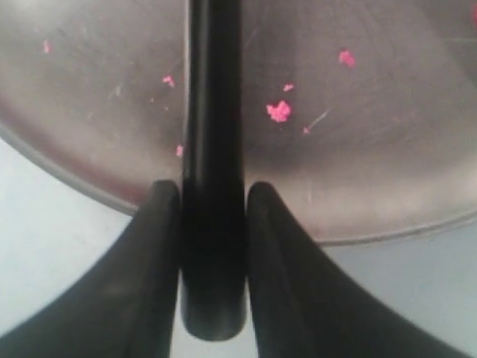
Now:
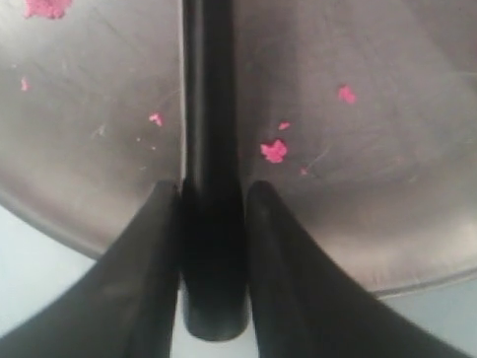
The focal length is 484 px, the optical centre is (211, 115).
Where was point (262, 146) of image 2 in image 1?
[268, 106]
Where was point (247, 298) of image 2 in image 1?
on the gripper
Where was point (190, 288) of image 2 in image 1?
on the gripper
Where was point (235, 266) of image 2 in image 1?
on the gripper
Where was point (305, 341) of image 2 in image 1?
on the gripper
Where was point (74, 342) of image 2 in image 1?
on the gripper
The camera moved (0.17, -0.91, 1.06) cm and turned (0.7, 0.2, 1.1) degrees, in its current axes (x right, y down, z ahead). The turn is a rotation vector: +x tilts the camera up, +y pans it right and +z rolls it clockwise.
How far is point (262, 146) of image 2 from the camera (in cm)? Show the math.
Match in image 1: (268, 106)
Lens distortion: small
With the camera's turn undone = (268, 106) rotated by (-0.7, -0.2, -1.1) degrees = (266, 111)
Disparity in y = 111 - 146 = -35 px
Pixels from centre = 111 - 115 = -4 px
Depth = (focal length × move down - pixels from centre × move ahead) / disparity = (484 × (-0.91) - (-4) × 1.06) / (-35) = (-440.44 - (-4.24)) / (-35) = -436.2 / (-35) = 12.5 cm
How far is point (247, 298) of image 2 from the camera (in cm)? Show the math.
Match in image 1: it moves with the camera, so can't triangulate
Depth by eye ≈ 7.3 cm
